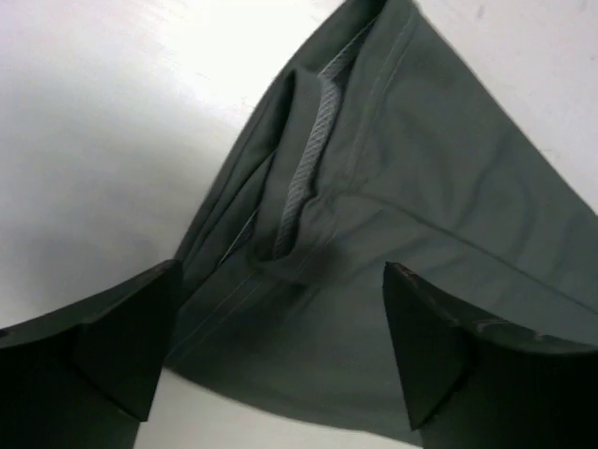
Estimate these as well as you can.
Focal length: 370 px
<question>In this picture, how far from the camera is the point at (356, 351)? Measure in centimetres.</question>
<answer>22.2 centimetres</answer>
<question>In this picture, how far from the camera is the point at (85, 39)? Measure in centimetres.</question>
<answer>14.6 centimetres</answer>
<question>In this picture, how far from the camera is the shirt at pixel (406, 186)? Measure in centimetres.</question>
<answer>20.3 centimetres</answer>
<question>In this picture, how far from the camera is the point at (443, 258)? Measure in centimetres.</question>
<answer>22.3 centimetres</answer>
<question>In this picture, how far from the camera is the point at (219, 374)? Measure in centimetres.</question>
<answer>19.9 centimetres</answer>
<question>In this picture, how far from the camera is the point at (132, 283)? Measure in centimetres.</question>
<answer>11.8 centimetres</answer>
